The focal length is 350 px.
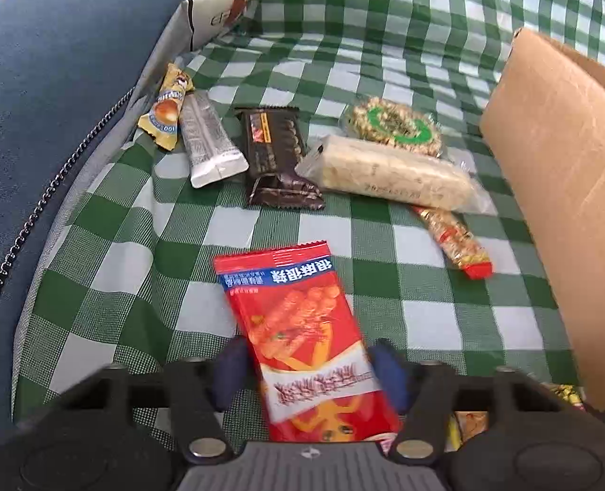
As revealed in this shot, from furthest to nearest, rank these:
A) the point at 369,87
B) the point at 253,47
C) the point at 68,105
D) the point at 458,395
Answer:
1. the point at 253,47
2. the point at 369,87
3. the point at 68,105
4. the point at 458,395

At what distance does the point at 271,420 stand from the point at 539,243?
0.762 ft

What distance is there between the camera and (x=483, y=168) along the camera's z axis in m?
0.298

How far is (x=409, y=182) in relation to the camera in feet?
0.754

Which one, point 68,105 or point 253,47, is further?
point 253,47

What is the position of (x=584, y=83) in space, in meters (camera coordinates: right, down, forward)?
(0.196, -0.117, 0.167)

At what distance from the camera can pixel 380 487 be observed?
0.047m

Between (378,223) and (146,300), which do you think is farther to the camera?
(378,223)

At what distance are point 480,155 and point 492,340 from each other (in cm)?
20.6

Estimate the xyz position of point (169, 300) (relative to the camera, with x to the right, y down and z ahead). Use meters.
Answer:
(-0.073, 0.029, 0.181)

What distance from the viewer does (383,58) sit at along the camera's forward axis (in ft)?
1.430

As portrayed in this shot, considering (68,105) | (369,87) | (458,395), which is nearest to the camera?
(458,395)

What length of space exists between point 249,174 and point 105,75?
0.153 metres

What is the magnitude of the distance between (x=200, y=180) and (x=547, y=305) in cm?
25.7

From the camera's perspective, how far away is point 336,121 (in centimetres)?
31.2

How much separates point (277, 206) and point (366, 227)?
0.060 m

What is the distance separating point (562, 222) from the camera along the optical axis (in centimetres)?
20.2

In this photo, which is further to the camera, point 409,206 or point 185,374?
point 409,206

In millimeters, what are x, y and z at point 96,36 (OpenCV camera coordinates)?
(-159, -163, 202)

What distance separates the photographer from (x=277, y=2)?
0.428 meters

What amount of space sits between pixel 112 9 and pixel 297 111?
0.197 metres

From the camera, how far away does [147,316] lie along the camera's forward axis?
6.22 inches

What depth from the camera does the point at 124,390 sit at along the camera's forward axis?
0.240 feet
